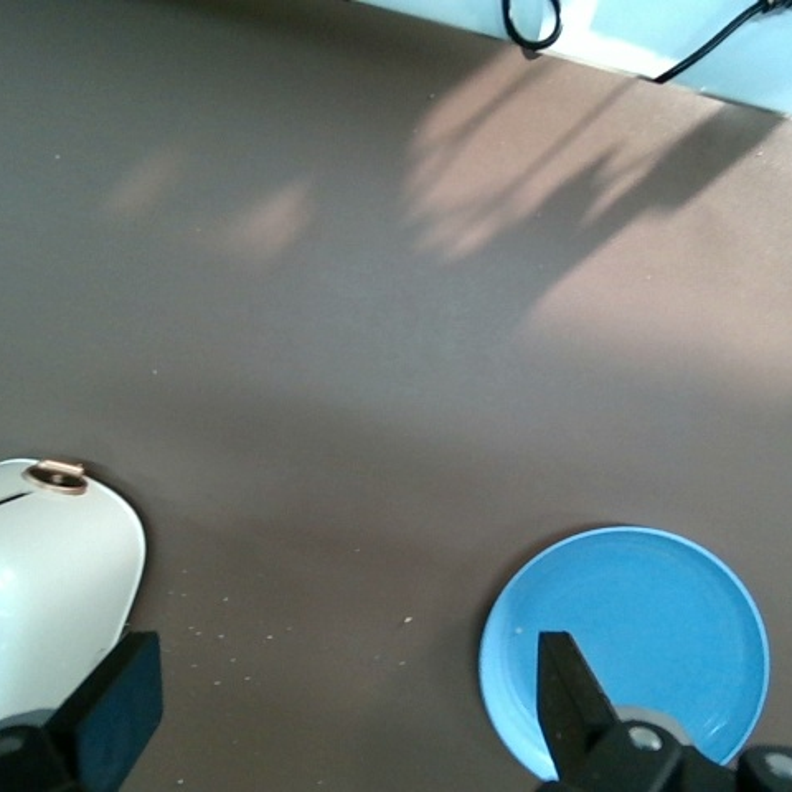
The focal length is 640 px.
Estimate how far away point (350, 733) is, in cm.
47.5
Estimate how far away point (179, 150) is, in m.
0.46
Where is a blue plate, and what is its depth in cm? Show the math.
Location: (662, 619)
Opposite edges: (480, 663), (766, 635)
Size in pixels = √((766 − 480)² + (663 − 635)²) = 287 px
Actual size ≈ 19.6 cm
Distance = focal length × actual size ÷ size in pixels = 640 × 19.6 ÷ 287 = 43.7 cm
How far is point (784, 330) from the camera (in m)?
0.45
